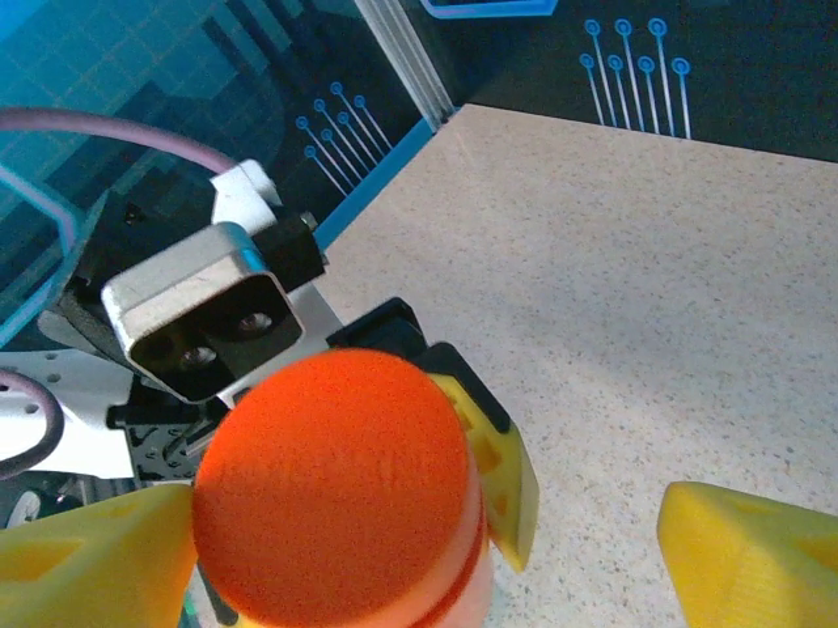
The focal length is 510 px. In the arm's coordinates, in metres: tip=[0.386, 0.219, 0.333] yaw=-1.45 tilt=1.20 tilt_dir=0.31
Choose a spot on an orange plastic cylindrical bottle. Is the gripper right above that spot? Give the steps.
Orange plastic cylindrical bottle: pixel (338, 517)
Going straight down, the gripper lands at: (428, 509)
Offset right in the picture ≈ -0.008 m
Offset up in the picture ≈ -0.005 m
Picture right, in the arm's axes = (cos(yaw), sin(yaw)) = (cos(-1.45), sin(-1.45)) = (0.121, -0.993)
Picture up, in the arm's axes = (-sin(yaw), cos(yaw)) = (0.993, 0.121)
Move = offset right * picture right + offset up * picture up = -0.008 * (0.121, -0.993) + (-0.005) * (0.993, 0.121) = (-0.006, 0.007) m
New position = tip + move = (0.386, 0.219) + (-0.006, 0.007) = (0.380, 0.226) m
Length of the move = sqrt((-0.006)^2 + 0.007^2) = 0.009 m
Lined up (within 0.02 m)? 0.009 < 0.02, so yes
